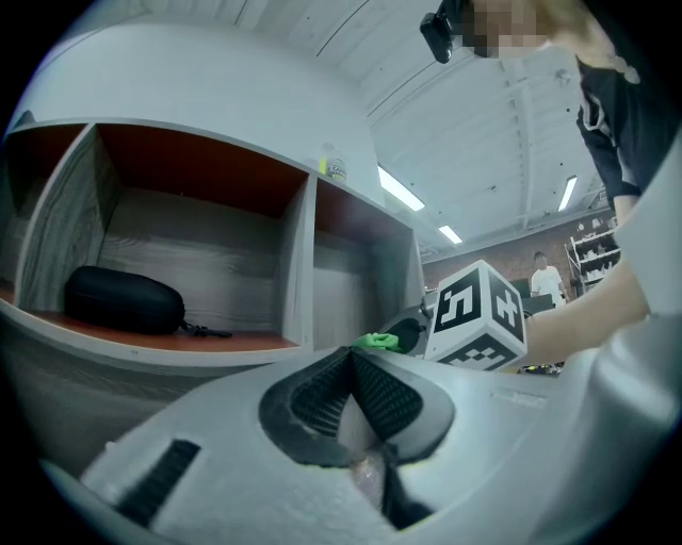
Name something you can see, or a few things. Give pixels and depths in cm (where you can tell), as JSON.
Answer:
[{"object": "green cloth", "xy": [375, 342], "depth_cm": 21.0}, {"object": "black zip case", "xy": [123, 301]}]

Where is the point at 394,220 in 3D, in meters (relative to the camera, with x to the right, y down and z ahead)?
(0.104, -0.101, 0.309)

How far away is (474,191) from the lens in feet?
7.146

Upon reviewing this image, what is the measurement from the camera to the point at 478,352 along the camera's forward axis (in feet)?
0.300

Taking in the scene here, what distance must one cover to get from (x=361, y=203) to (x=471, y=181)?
2987mm

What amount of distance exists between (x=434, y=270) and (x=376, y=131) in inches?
185.25

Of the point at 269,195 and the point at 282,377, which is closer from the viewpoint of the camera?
the point at 282,377

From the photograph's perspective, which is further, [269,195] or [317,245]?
[317,245]

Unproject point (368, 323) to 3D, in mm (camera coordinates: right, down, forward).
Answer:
(60, 127, 373)

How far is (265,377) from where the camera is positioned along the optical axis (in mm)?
68

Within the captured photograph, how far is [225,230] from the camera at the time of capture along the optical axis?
0.226m

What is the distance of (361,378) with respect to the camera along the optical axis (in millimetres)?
93

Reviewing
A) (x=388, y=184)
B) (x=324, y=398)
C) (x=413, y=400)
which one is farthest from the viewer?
(x=388, y=184)

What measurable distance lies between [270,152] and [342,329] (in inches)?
12.89

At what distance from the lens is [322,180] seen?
0.669 ft

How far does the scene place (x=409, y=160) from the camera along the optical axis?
5.843 feet

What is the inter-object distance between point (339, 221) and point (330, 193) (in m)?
0.086

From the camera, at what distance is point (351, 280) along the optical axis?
36.9cm
